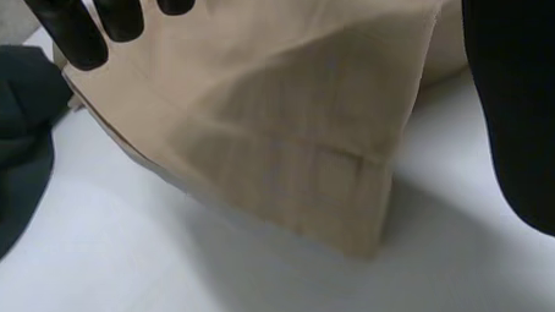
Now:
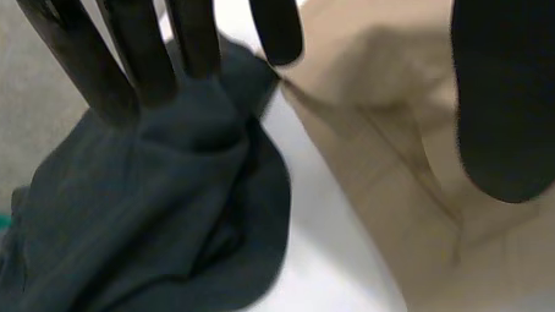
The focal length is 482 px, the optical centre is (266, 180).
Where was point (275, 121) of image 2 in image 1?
[62, 131]
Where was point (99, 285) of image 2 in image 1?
out of view
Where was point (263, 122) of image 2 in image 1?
[52, 130]
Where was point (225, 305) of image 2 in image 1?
out of view
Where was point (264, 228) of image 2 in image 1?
[14, 209]
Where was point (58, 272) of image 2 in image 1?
out of view
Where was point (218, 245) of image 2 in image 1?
out of view
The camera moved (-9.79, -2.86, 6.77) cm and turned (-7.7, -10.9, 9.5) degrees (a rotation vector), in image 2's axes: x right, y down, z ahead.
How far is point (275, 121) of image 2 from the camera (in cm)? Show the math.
Same point in image 1: (62, 131)
Lens distortion: small
Corrected for the turn = (62, 131) rotated by (7.7, 10.9, -9.5) degrees = (150, 95)
Disparity in x = 150 - 275 = -125 px
Pixels from centre = 150 - 266 = -116 px
Depth = (focal length * move right - pixels from centre * move ahead) / disparity = (482 * (-9.79) - (-116) * 6.77) / (-125) = (-4718.78 - (-785.32)) / (-125) = -3933.46 / (-125) = 31.5 cm
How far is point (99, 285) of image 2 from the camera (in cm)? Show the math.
Same point in image 1: out of view, so can't triangulate
Depth ≈ 24.1 cm
